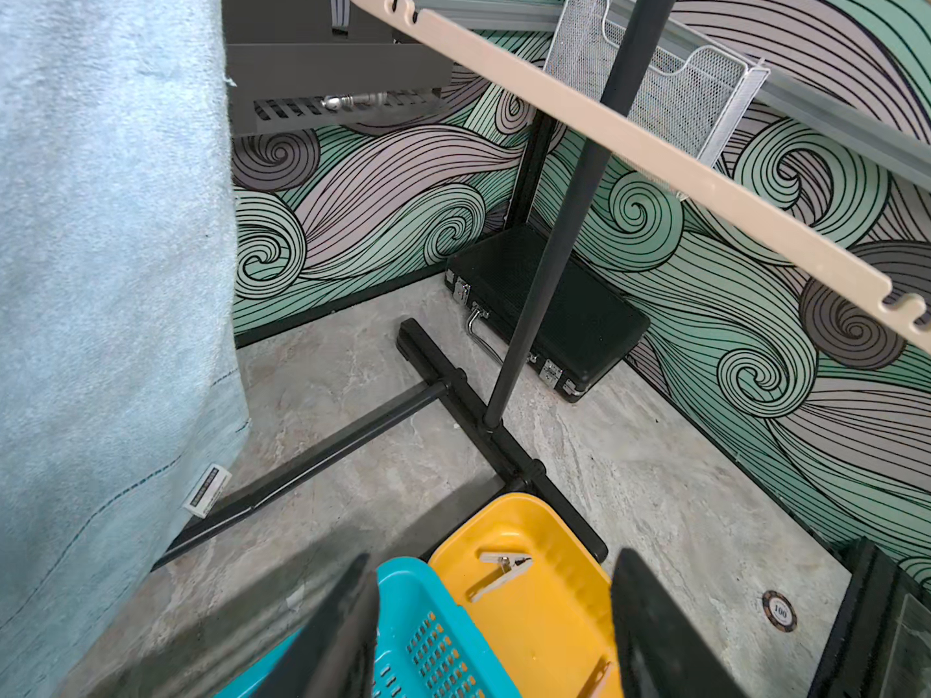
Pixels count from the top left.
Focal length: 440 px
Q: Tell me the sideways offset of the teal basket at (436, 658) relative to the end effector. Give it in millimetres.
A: left by 50
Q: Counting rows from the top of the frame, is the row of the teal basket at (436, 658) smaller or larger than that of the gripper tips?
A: larger
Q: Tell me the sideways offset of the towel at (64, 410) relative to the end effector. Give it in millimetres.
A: left by 168
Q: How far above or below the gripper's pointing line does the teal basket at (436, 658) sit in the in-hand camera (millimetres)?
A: down by 320
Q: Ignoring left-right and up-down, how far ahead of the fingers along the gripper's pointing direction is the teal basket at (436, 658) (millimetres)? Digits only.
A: 145
